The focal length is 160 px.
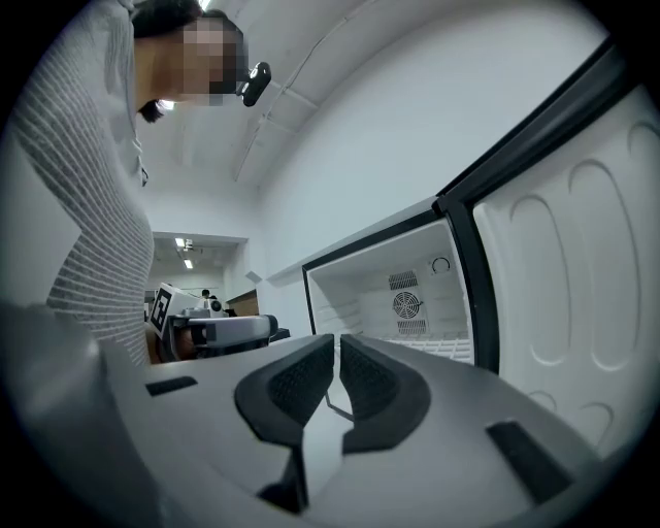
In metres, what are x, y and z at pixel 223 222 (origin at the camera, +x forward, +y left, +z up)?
(2.038, 1.702, 0.555)

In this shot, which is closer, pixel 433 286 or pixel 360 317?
pixel 433 286

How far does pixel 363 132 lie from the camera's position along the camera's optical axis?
978 mm

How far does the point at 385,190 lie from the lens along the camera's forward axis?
2.894ft

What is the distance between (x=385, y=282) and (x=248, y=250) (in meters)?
2.27

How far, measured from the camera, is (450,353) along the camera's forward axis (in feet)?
0.76

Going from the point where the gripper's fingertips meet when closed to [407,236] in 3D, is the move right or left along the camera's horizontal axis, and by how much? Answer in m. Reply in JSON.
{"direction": "right", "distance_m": 0.128}

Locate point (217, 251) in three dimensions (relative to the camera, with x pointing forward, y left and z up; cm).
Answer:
(417.5, 368.5, 24.0)

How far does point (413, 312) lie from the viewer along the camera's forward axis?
1.368 ft

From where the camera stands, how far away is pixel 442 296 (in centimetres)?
36.0

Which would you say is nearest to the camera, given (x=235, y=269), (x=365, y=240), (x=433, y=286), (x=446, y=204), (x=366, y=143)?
(x=446, y=204)

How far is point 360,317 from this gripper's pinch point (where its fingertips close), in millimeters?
467

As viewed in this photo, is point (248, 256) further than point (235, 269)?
No

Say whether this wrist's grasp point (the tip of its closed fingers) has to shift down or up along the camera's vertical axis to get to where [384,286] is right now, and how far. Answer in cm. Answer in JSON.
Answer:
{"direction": "down", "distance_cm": 3.6}

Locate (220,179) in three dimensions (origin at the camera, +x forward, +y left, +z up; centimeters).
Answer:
(210.5, 193.7, 132.6)

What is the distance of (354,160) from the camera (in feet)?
3.42

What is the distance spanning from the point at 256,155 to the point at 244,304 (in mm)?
2948

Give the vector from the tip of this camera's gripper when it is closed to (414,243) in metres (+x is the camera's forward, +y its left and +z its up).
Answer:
(0.169, -0.155, 0.081)

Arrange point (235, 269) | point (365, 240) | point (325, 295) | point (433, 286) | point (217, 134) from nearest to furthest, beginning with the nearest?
1. point (365, 240)
2. point (433, 286)
3. point (325, 295)
4. point (217, 134)
5. point (235, 269)

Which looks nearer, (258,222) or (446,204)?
(446,204)

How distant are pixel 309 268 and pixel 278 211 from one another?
1.70 metres

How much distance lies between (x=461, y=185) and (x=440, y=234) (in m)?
0.12

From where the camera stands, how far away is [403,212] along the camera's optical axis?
826 millimetres

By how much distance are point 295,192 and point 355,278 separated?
141.1cm

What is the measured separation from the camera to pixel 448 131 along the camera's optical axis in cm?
59.2

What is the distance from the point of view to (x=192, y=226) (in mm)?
1718

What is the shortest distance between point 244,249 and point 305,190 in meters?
1.56
